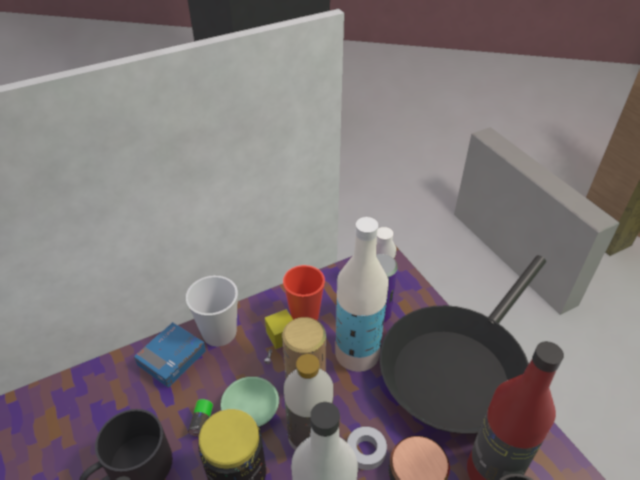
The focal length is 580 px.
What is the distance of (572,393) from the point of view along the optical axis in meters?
1.931

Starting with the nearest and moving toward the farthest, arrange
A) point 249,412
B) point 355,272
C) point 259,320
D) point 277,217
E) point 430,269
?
point 355,272, point 249,412, point 259,320, point 277,217, point 430,269

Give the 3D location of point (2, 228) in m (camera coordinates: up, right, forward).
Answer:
(0.020, -0.560, 1.016)

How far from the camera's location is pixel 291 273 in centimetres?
100.7

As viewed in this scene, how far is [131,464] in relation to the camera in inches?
33.49

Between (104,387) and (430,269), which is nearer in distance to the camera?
(104,387)

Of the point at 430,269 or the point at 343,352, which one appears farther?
the point at 430,269

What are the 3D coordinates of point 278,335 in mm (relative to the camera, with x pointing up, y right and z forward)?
(-162, -70, 978)

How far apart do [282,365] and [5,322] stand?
1.932ft

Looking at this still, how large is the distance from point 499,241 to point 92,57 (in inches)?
109.48

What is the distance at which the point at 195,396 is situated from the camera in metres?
0.936

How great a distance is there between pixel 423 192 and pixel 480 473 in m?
1.977

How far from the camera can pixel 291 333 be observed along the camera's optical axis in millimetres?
875

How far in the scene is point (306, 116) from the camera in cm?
118.8

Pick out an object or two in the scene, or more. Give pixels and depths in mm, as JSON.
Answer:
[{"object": "bottle", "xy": [361, 302], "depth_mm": 843}]

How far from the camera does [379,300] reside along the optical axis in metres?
0.852

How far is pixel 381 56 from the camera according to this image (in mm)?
3646

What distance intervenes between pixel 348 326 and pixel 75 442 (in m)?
0.453
